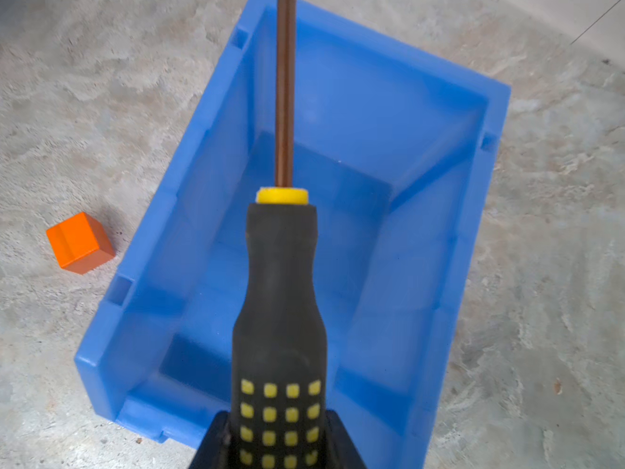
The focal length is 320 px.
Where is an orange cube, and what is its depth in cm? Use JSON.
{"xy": [80, 241], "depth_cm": 22.5}
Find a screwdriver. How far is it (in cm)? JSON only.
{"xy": [280, 286], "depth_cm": 7.6}
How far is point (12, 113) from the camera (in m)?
0.27
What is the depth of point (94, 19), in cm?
29.6
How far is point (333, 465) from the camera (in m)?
0.07
